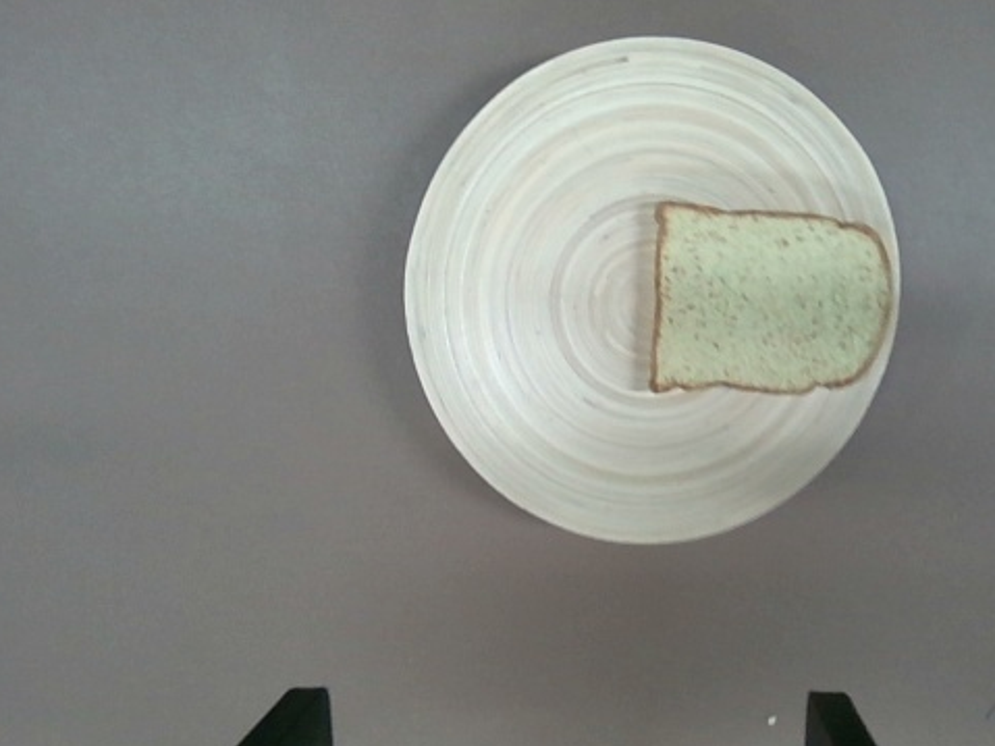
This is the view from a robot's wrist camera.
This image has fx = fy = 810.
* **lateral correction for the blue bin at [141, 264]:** No blue bin in view.
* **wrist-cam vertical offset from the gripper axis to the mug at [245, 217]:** Not in frame.
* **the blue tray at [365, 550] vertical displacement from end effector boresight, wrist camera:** Not in view.
